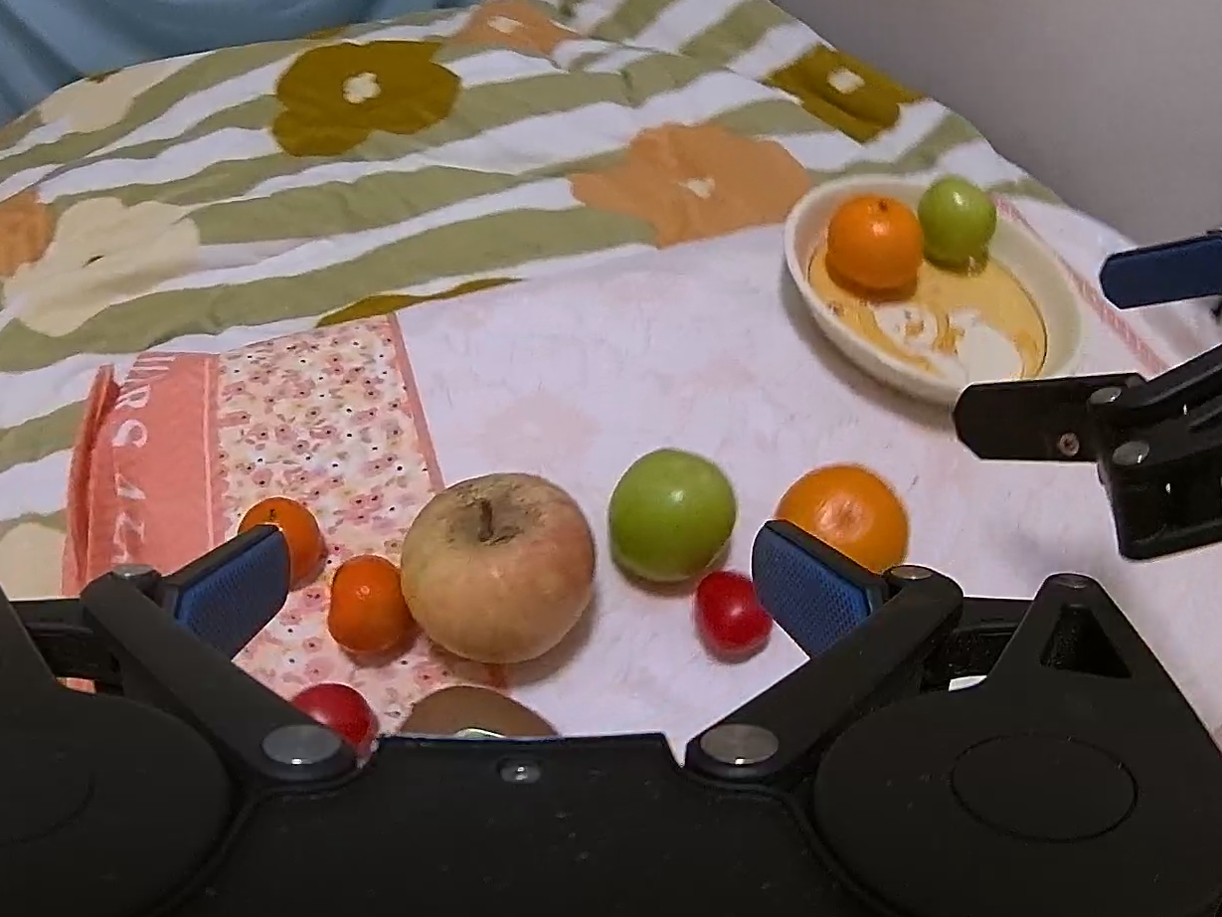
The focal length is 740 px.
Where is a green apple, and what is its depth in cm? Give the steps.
Position in the image: (671, 515)
Edge pixels: (648, 584), (692, 453)
Apparent span = √((692 - 648)² + (584 - 453)²) = 138 px
Actual span ≈ 5.6 cm
Depth = focal length · actual span / apparent span = 740 · 5.6 / 138 = 30.0 cm
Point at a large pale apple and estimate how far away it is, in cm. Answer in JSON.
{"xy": [497, 568], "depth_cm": 24.5}
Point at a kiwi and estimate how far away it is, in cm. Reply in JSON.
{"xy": [470, 717], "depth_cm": 22.9}
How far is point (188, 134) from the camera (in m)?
0.940
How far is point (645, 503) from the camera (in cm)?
28.2
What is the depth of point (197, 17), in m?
1.271
